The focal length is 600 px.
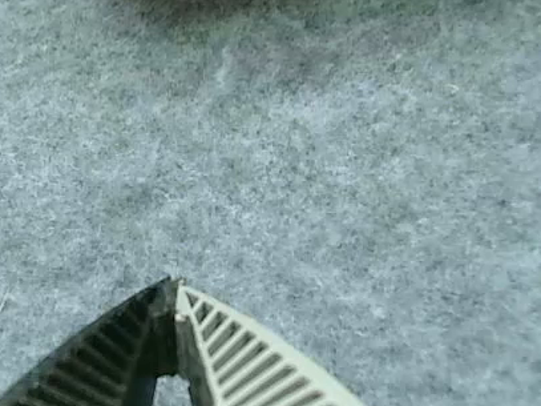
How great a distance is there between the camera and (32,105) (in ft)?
0.503

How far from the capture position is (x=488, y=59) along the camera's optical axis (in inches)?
6.06

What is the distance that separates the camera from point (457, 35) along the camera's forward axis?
15.5cm

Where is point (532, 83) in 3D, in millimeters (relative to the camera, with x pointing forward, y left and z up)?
(153, -63, 29)

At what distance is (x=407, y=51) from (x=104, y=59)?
7.8 centimetres

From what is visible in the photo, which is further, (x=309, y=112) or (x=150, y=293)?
(x=309, y=112)

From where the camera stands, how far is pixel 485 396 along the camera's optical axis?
0.140 meters

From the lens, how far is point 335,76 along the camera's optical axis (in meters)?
0.154

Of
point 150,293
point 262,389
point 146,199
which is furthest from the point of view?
point 146,199

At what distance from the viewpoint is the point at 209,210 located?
14.8 cm

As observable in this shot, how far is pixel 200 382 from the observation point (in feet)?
0.337

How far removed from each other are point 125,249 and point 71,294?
0.017m

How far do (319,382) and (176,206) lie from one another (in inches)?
2.68

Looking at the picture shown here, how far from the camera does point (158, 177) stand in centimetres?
15.0

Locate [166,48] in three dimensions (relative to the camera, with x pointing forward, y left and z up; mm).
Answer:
(156, 27, 40)

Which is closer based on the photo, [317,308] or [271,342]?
[271,342]

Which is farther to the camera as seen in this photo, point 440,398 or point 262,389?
point 440,398

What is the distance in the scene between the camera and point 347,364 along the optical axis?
141 millimetres

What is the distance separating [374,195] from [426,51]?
39 mm

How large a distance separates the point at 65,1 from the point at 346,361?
0.118 metres

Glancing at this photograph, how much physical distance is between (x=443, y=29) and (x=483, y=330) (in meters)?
0.073

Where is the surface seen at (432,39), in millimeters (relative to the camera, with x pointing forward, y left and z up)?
(155, -40, 41)

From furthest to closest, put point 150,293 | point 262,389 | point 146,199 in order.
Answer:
point 146,199 → point 150,293 → point 262,389
